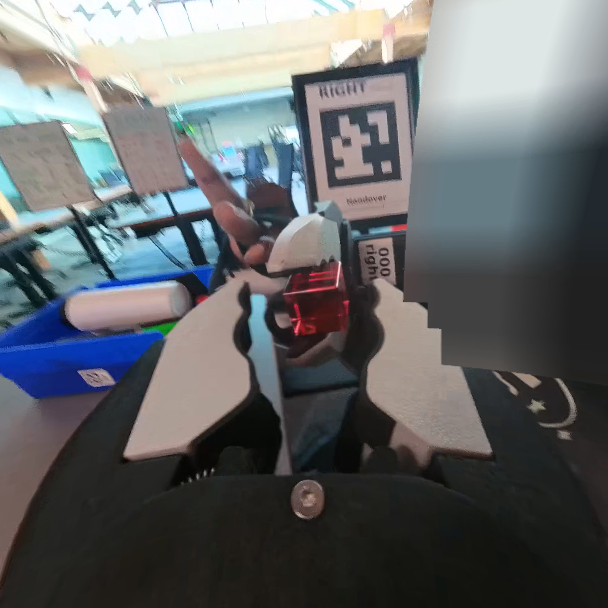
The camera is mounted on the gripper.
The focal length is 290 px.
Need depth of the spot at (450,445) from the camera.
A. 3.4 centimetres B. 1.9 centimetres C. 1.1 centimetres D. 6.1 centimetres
D
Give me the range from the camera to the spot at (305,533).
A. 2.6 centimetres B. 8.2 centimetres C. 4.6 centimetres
C
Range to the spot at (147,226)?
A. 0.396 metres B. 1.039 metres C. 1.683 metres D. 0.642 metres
C
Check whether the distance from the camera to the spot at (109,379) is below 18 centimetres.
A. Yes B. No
B
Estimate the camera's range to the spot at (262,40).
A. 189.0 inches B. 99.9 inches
A
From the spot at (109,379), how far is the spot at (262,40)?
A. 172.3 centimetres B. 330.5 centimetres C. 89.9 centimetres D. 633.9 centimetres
D
